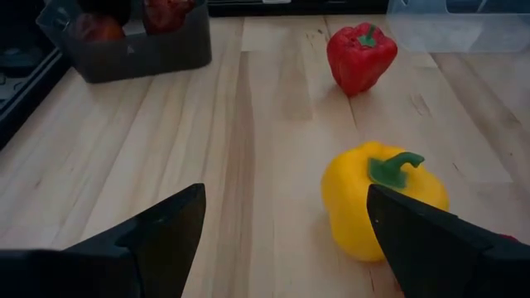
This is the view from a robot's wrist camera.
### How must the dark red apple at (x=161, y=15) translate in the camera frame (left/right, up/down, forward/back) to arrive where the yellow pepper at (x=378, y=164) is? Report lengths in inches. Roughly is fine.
right: 8, down: 7, back: 6

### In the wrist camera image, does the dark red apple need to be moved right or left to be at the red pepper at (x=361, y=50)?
right

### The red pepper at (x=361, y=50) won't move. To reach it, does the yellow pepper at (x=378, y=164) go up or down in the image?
up

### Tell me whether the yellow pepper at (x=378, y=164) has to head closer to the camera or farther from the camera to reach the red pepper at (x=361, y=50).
farther

